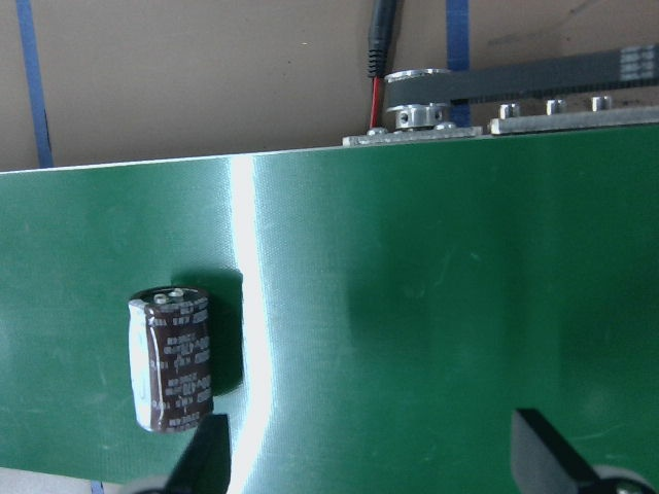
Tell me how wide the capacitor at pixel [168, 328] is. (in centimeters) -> 3.1
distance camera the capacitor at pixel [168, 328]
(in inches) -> 7.3
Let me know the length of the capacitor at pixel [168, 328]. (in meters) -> 0.058
